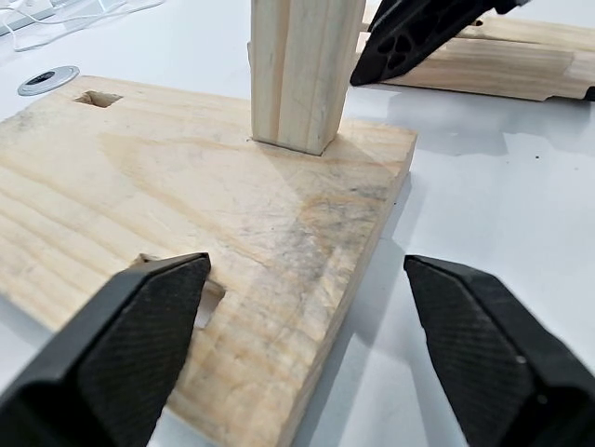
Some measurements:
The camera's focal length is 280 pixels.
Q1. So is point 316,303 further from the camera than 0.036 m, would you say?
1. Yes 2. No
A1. 1.

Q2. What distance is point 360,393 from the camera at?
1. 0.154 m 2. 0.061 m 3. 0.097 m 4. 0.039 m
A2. 3.

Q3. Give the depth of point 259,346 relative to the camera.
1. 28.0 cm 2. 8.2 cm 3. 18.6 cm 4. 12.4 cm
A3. 2.

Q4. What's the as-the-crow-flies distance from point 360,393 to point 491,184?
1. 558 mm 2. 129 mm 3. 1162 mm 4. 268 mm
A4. 2.

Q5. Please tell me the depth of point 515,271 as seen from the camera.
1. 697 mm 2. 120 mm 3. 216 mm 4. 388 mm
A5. 2.

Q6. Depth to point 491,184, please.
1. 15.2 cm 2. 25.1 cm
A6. 1.

